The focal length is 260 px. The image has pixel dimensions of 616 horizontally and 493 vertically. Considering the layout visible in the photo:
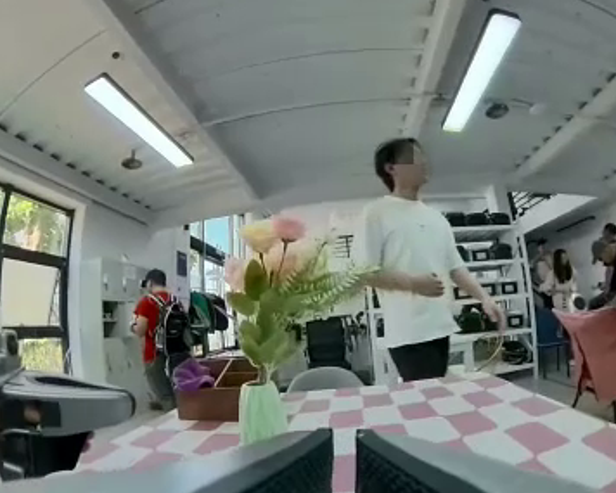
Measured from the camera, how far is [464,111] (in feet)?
6.100

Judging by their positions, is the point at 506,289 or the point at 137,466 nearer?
the point at 137,466

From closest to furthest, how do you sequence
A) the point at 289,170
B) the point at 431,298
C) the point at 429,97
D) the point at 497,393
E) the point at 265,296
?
the point at 265,296
the point at 497,393
the point at 431,298
the point at 429,97
the point at 289,170

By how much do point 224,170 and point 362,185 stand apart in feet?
5.935

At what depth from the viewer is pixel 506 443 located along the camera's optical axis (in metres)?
0.214

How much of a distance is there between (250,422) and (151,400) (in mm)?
3600

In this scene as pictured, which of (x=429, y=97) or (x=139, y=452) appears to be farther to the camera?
(x=429, y=97)

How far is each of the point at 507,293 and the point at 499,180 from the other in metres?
1.754

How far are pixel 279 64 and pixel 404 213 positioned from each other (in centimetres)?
168.5

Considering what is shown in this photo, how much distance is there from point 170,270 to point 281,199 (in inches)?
94.54

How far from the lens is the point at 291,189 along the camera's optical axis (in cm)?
372.9

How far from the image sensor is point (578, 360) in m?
1.065

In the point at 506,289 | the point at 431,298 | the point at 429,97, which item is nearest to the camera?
the point at 431,298

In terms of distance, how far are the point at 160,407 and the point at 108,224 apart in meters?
2.526

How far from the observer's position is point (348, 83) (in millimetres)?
2147

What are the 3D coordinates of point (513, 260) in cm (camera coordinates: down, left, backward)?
(6.7, -241.7, -257.3)

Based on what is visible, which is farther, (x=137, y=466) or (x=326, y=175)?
(x=326, y=175)

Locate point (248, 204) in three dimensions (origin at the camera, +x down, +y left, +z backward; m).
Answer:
(-0.594, 0.841, -3.766)

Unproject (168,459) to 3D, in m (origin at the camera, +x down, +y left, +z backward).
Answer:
(0.303, 0.223, -0.293)

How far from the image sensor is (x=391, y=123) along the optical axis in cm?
262.6

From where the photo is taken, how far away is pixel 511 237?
2.743m

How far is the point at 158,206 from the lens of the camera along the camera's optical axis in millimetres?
3985

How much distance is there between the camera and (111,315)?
268.4cm
